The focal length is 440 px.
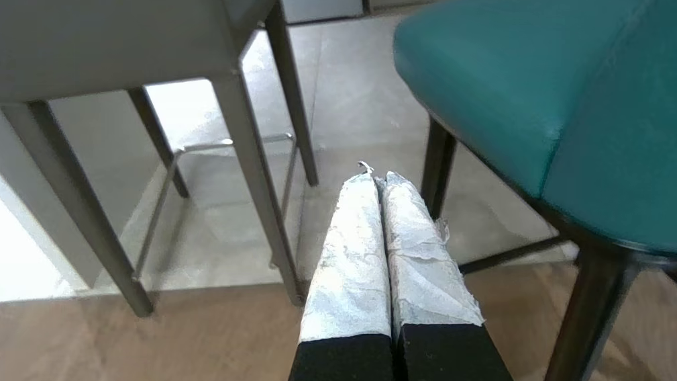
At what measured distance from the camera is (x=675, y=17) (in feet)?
0.633

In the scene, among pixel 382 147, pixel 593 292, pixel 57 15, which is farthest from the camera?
pixel 382 147

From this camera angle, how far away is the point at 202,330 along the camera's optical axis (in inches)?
36.63

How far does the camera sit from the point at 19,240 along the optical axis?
1.241 m

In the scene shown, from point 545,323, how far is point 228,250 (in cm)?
74.3

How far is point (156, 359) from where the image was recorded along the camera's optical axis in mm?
889

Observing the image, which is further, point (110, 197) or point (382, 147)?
point (382, 147)

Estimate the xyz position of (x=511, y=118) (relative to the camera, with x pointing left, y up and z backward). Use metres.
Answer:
(-0.130, 0.054, -0.329)

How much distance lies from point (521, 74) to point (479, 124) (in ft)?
0.161

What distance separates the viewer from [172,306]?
99.1cm

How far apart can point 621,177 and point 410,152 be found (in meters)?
1.093

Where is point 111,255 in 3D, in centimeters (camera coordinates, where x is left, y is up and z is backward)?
(44.4, -12.8, -84.6)

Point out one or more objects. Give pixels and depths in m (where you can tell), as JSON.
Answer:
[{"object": "teal stool", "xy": [578, 97]}, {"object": "grey stool", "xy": [109, 29], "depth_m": 0.576}]

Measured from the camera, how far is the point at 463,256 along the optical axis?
100.5cm

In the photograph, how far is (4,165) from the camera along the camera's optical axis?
0.847 meters

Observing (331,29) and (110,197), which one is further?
(331,29)

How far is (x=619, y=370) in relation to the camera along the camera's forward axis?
759mm

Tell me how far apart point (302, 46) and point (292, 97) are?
1.128 m
